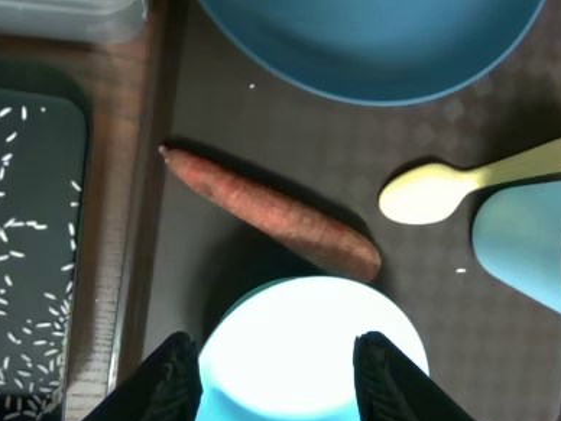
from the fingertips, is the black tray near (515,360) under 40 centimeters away Yep.
